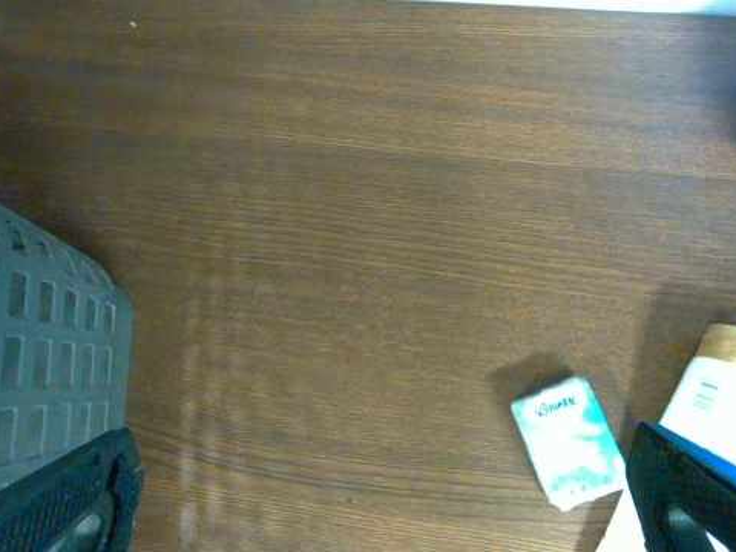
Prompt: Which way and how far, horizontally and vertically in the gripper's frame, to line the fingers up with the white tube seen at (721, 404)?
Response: The sideways and vertical offset from the gripper's axis to the white tube seen at (721, 404) is 21.5 cm to the right and 14.1 cm down.

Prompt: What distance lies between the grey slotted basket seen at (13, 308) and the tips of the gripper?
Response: I estimate 25.6 cm.

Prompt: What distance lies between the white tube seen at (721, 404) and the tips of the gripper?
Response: I estimate 31.4 cm.

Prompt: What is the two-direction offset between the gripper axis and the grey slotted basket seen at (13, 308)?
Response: You'd move 19.7 cm to the left and 5.7 cm down.

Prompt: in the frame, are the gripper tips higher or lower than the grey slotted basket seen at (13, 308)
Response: In the frame, the gripper tips appear lower than the grey slotted basket seen at (13, 308).

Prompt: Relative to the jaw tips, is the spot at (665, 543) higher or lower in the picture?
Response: The spot at (665, 543) is lower in the picture.

